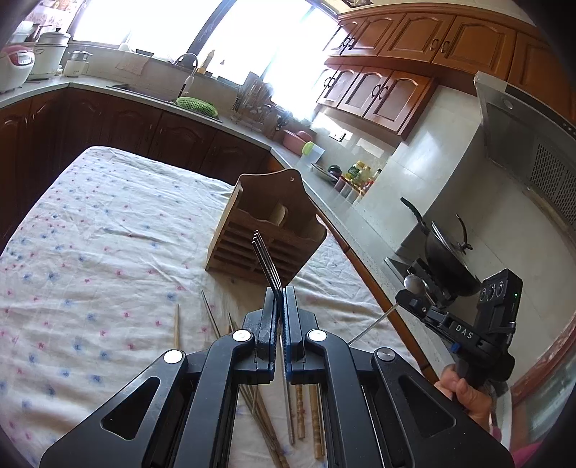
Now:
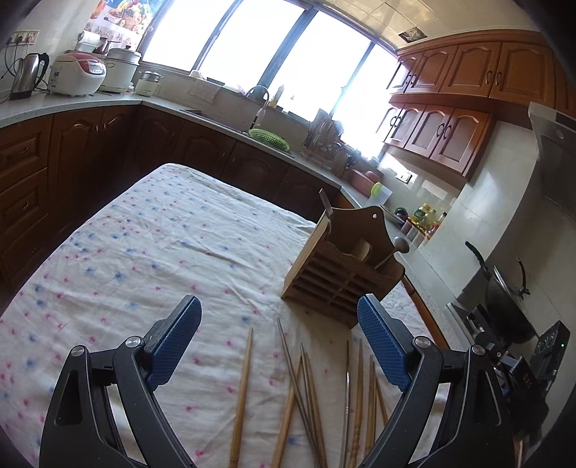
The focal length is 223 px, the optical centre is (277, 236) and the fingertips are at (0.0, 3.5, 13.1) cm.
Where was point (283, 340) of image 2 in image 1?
[209, 313]
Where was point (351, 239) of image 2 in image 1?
[270, 204]
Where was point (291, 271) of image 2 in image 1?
[212, 241]
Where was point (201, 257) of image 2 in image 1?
[123, 240]
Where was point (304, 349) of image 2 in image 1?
[231, 319]
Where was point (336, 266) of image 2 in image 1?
[253, 233]
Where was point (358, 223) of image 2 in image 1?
[274, 188]
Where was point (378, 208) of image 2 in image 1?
[296, 170]
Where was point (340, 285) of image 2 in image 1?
[260, 252]
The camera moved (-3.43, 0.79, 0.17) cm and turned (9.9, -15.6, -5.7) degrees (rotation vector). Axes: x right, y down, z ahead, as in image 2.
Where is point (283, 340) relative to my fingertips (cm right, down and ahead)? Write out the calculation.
Same point in image 1: (209, 313)
Lens distortion: too large to triangulate
Depth ~ 25.9 cm
Right of the camera ~ 0.8 cm
Down from the camera ~ 13.1 cm
Offset = (right, down, depth) - fingertips = (0.8, 13.1, 25.9) - (0.0, 3.5, 13.1) = (0.8, 9.6, 12.8) cm
Between the fingers? no
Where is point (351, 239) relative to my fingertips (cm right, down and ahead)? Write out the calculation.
Same point in image 1: (270, 204)
Lens distortion: too large to triangulate
Depth ~ 33.7 cm
Right of the camera ~ 11.8 cm
Down from the camera ~ 0.5 cm
Offset = (right, down, depth) - fingertips = (11.8, 0.5, 33.7) - (0.0, 3.5, 13.1) = (11.8, -3.0, 20.6) cm
Between the fingers? no
